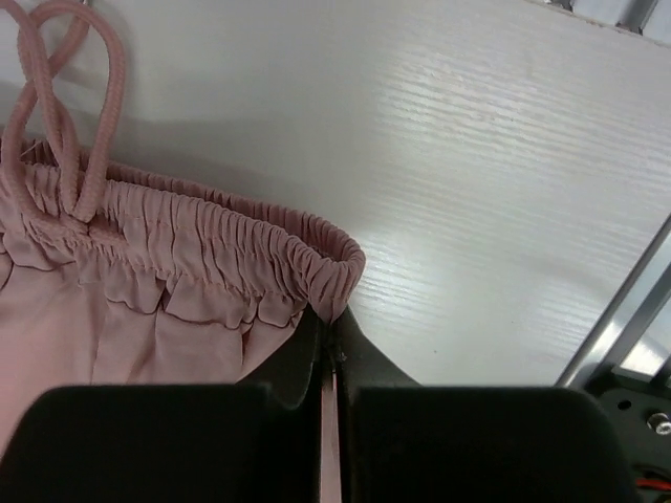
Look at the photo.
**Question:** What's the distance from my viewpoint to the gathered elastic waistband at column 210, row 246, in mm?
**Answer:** 155 mm

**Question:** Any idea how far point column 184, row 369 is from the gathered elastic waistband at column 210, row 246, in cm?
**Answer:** 5.3 cm

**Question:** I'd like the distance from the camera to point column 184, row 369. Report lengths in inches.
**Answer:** 6.6 in

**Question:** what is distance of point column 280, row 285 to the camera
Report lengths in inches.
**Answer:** 6.1 in

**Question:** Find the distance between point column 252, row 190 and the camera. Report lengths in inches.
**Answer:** 6.7 in

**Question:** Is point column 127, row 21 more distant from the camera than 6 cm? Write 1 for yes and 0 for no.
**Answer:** 1

